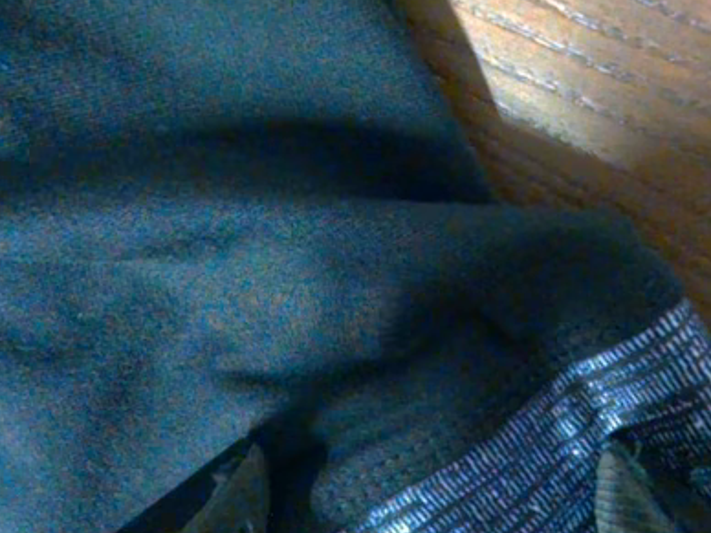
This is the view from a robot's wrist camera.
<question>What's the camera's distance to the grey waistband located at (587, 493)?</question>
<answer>Around 8.9 centimetres</answer>
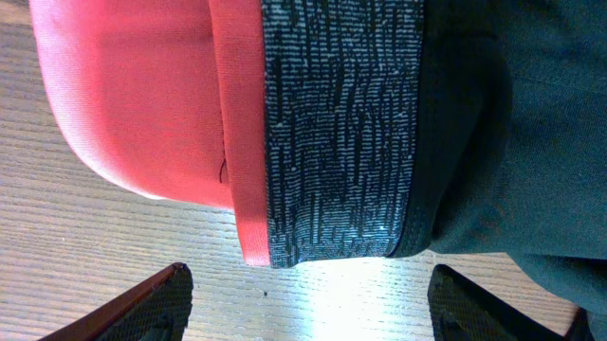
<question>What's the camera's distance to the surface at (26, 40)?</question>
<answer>Around 11.1 centimetres</answer>
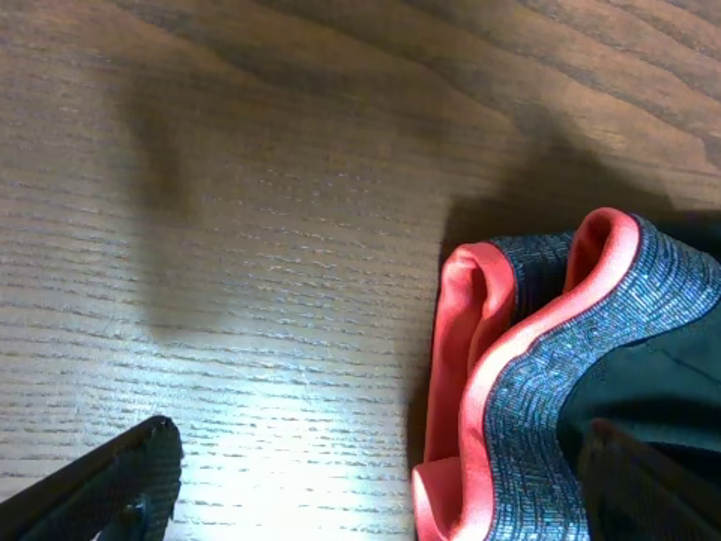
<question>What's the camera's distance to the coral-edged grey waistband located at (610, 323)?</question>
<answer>Around 13.4 centimetres</answer>
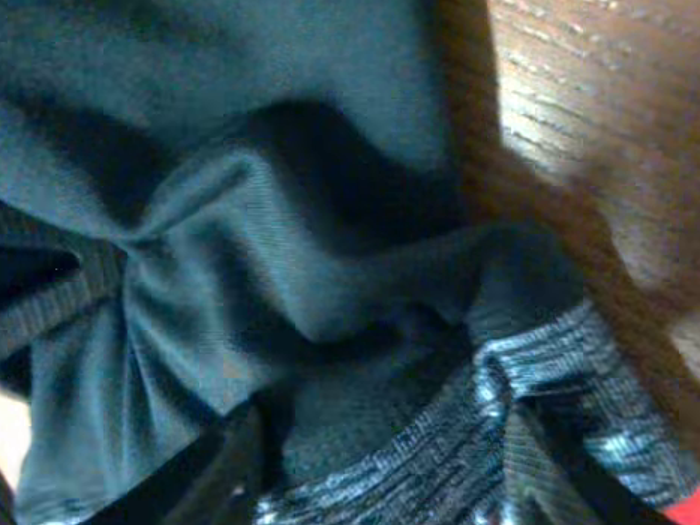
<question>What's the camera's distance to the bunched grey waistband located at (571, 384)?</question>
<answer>Around 8.4 centimetres</answer>
